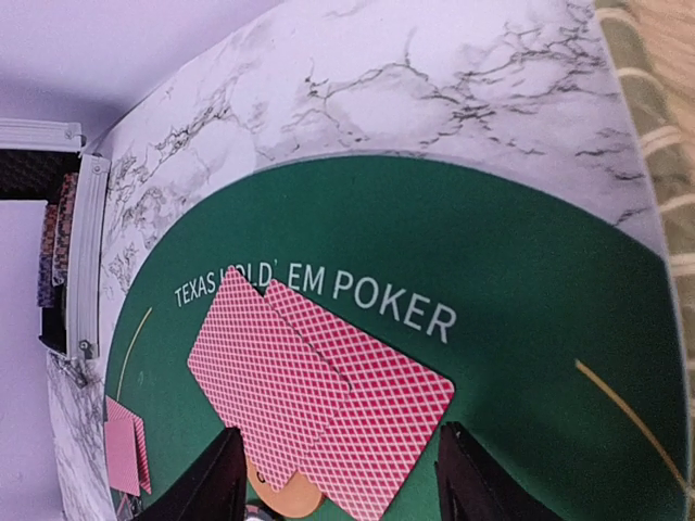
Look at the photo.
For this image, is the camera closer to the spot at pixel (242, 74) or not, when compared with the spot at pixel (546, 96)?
No.
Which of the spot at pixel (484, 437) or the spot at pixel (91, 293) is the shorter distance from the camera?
The spot at pixel (484, 437).
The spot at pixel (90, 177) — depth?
Approx. 31.6 centimeters.
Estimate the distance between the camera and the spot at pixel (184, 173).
Approx. 22.4 centimeters.
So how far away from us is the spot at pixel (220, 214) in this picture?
Approx. 18.7 centimeters.
